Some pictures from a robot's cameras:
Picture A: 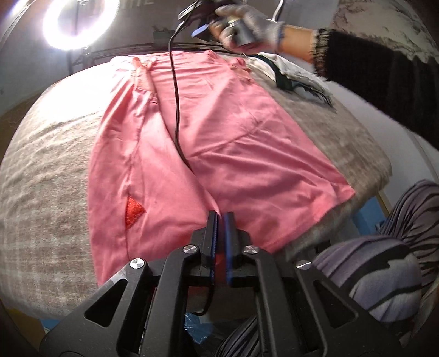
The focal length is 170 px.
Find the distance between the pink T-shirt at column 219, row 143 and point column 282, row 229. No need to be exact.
13 centimetres.
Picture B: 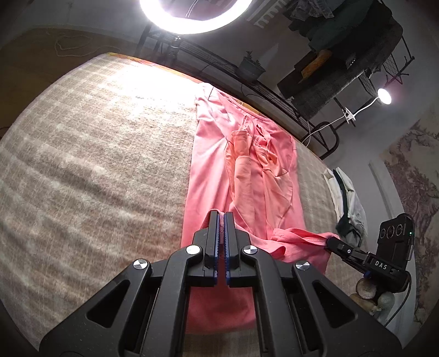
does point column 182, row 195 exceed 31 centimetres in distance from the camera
Nope.
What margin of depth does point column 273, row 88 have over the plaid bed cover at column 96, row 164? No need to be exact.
106 centimetres.
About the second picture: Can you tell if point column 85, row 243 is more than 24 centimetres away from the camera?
Nope.
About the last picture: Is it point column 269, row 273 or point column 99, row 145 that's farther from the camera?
Point column 99, row 145.
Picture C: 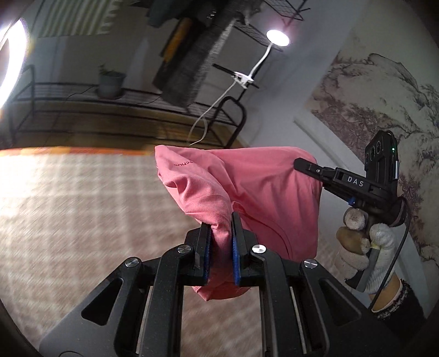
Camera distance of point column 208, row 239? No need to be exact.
10 centimetres.
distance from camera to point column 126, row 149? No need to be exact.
80 centimetres.
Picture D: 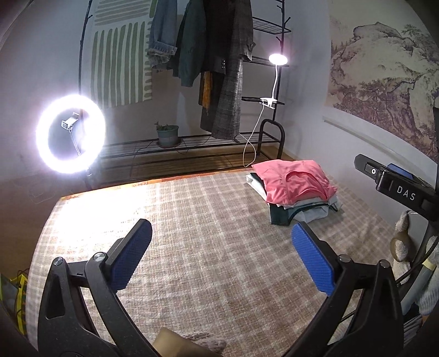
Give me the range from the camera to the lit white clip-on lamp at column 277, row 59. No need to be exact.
75 centimetres.
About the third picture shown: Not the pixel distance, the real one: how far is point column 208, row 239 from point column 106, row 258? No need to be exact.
20 centimetres.
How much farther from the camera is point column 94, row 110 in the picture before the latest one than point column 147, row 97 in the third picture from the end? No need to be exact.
60 centimetres.
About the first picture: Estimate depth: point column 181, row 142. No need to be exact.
20 centimetres.
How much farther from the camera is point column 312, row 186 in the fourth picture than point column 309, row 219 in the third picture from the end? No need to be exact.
13 centimetres.
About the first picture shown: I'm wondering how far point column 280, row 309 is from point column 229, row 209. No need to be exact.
12 centimetres.
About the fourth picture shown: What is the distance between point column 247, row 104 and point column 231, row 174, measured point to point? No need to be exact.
115 centimetres.
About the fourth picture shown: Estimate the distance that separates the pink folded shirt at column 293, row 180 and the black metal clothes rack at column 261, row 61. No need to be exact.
86 centimetres.
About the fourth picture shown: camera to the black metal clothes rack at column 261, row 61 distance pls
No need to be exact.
89 centimetres.
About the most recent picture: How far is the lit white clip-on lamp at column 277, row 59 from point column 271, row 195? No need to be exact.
80 centimetres.
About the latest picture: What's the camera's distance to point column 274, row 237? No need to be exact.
38 centimetres.
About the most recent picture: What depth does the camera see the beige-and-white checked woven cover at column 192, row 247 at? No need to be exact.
35 centimetres.
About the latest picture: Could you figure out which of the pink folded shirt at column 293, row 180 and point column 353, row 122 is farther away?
Point column 353, row 122.
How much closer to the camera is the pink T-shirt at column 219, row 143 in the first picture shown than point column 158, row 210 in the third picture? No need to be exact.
9 centimetres.
